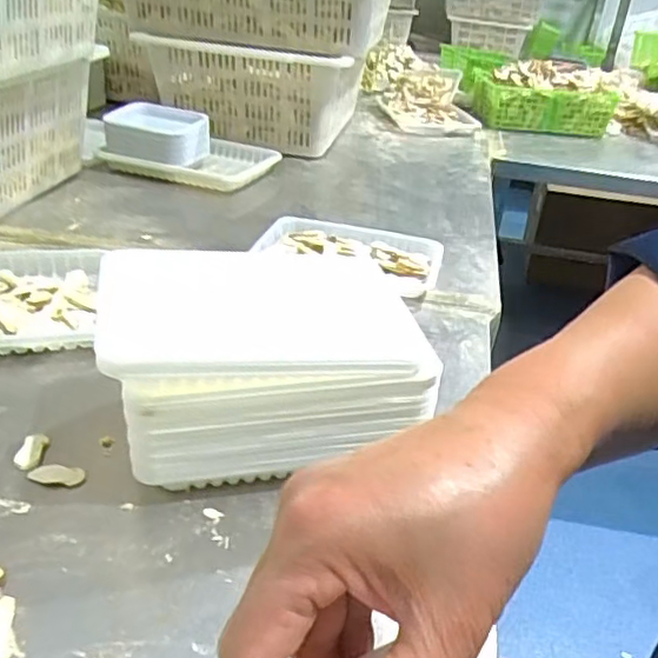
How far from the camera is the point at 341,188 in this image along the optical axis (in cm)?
124.2

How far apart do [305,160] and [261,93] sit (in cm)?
14.7

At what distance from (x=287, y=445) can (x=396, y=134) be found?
1.273m

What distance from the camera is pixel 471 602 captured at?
194 mm

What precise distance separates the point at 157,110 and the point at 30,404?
0.812 m

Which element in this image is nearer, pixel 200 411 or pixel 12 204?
pixel 200 411

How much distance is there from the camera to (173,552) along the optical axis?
47.2 centimetres

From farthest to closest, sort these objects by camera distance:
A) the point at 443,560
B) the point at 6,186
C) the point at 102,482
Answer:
the point at 6,186
the point at 102,482
the point at 443,560

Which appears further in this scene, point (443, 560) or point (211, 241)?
point (211, 241)

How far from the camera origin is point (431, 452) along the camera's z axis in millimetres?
212

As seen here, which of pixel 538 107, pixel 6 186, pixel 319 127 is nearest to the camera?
pixel 6 186

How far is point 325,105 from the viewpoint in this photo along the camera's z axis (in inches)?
54.23

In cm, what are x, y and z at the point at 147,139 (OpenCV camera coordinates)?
(-30.4, -31.6, 120.0)

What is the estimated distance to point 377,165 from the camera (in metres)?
1.427

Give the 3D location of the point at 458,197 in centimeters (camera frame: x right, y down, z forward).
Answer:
(23.5, -23.5, 123.8)

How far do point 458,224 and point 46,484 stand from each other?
30.97 inches

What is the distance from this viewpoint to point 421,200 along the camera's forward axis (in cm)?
122.3

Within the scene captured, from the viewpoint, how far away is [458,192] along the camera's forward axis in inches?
49.75

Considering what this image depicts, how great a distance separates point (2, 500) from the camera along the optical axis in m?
0.510

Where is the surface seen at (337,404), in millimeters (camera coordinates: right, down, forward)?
(7, 56, 500)

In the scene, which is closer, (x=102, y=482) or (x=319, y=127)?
(x=102, y=482)

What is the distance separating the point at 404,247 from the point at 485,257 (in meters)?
0.128

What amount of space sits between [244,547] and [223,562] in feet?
0.062
